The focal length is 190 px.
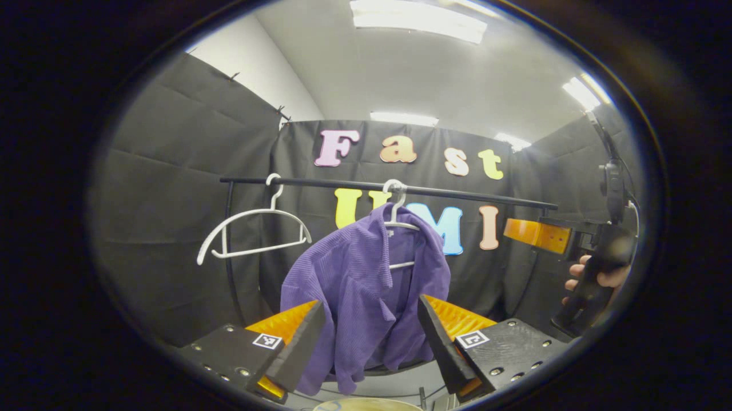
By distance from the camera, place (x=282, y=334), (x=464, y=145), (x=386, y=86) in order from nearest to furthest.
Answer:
1. (x=282, y=334)
2. (x=464, y=145)
3. (x=386, y=86)

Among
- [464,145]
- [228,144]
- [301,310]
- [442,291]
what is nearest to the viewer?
[301,310]

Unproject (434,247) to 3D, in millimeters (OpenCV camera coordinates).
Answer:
(158, 101, 388)

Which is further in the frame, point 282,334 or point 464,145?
point 464,145

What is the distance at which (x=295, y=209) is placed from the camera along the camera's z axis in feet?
3.769

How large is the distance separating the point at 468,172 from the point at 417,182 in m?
0.394

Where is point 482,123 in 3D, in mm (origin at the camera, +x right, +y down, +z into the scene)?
(1986, -1639, 2303)

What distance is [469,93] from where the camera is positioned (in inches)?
68.81

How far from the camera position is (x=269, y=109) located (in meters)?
1.202

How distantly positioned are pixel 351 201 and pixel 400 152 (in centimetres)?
53.6

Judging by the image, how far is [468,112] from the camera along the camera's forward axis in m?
2.191

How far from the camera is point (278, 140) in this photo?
1.280 metres

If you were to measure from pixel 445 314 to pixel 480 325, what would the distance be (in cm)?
3.2

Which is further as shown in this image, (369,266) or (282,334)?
(369,266)

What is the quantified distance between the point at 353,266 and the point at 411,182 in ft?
3.219

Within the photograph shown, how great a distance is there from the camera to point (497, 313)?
2.695ft

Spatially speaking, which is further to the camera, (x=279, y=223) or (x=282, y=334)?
(x=279, y=223)

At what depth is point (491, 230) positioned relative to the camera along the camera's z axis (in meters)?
0.951

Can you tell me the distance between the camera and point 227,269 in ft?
1.451

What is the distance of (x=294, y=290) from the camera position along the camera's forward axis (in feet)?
0.816

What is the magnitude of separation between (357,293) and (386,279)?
65 mm

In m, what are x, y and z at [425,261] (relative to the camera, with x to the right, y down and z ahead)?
(0.142, 0.140, 0.395)

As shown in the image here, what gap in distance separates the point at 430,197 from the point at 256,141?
130.8 cm
